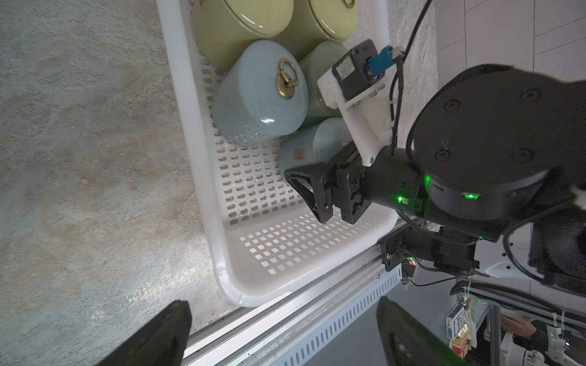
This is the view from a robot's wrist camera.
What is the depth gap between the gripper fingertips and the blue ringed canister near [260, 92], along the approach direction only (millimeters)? That'd be 132 millimeters.
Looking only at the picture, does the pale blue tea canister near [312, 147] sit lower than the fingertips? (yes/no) No.
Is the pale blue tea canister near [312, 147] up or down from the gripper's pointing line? Move up.
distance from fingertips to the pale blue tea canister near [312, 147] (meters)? About 0.17 meters.
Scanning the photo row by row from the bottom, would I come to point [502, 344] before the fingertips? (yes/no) Yes.
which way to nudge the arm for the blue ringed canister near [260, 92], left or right For the blue ringed canister near [260, 92], it's left.
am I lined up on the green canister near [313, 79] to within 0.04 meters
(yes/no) no
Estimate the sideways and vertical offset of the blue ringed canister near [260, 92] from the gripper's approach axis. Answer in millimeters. Shift 23 millimeters left and 78 millimeters up.
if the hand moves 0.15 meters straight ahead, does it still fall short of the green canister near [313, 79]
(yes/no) yes
